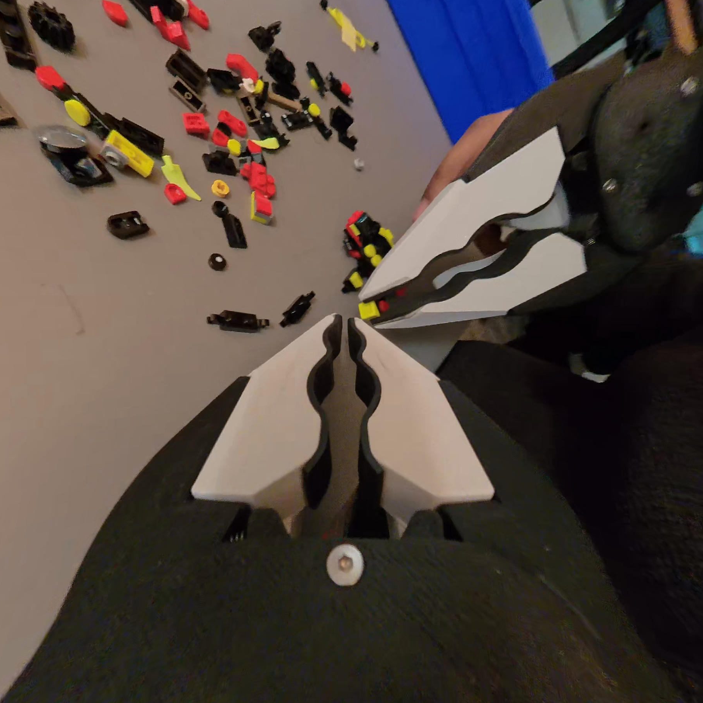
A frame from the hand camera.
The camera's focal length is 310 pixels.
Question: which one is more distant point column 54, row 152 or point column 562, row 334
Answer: point column 562, row 334

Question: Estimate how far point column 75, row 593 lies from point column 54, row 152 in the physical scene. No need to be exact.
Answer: 14 centimeters

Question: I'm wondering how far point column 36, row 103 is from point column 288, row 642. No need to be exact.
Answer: 19 centimeters

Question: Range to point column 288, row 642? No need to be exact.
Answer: 4 centimeters

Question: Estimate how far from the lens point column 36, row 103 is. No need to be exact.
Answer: 12 centimeters

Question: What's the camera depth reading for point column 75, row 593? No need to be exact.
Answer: 5 centimeters

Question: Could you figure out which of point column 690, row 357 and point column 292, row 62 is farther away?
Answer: point column 292, row 62

